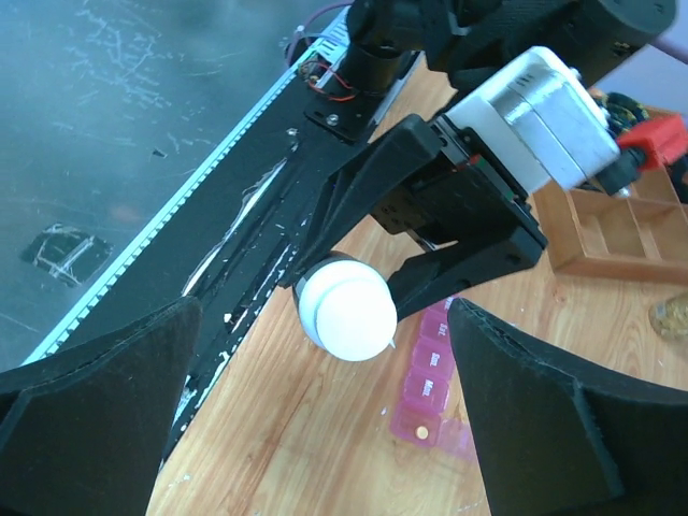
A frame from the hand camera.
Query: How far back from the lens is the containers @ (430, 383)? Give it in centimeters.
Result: 36 centimeters
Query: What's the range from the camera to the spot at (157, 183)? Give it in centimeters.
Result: 40 centimeters
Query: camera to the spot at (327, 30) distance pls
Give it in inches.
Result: 22 inches
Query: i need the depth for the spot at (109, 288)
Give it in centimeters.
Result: 35 centimeters
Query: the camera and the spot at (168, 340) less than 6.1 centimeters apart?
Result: no
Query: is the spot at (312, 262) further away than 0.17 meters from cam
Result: yes
